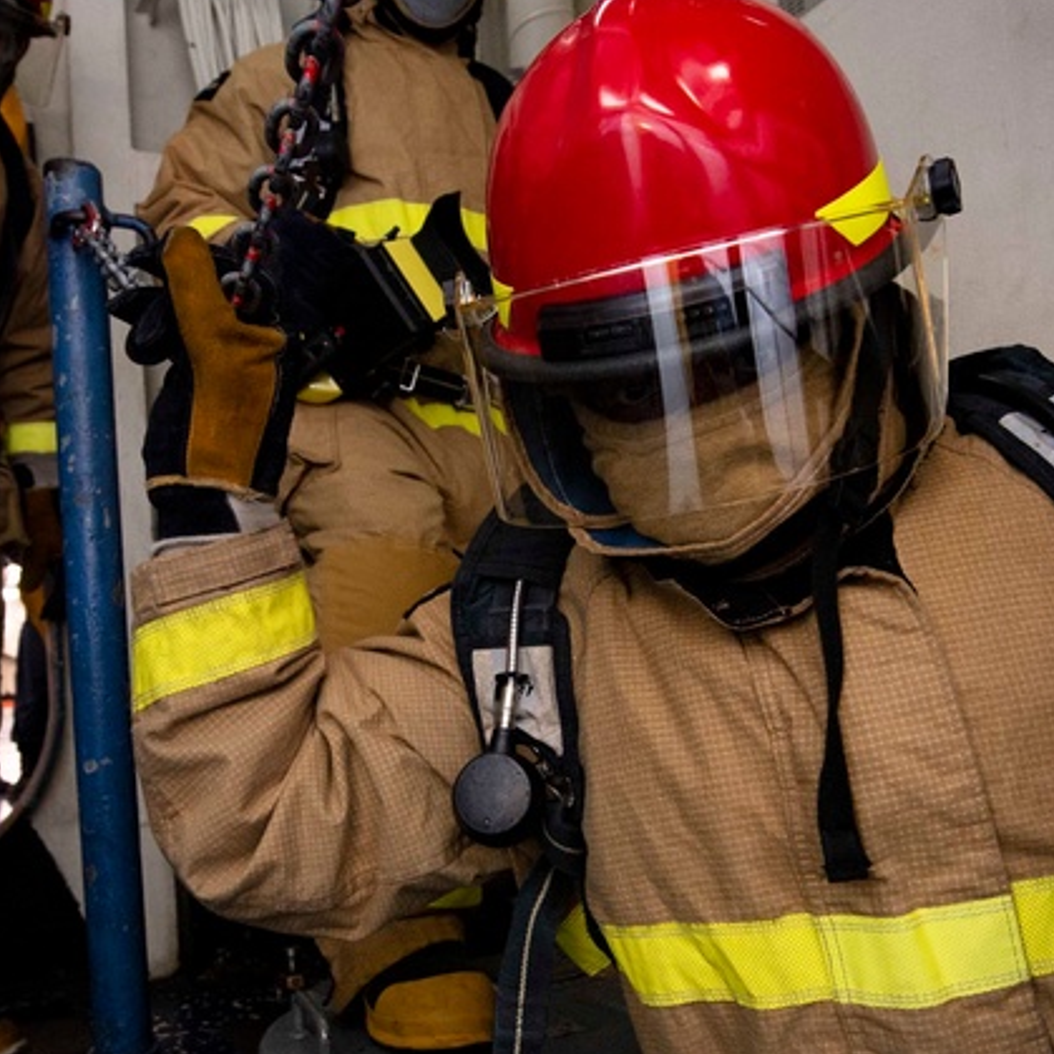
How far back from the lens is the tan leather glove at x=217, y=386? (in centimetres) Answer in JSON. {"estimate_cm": 107.2}
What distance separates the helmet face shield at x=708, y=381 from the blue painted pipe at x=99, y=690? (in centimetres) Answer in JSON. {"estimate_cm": 76.6}
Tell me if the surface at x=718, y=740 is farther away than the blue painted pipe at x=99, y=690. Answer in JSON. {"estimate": false}
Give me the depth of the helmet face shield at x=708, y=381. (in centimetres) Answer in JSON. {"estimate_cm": 93.9}
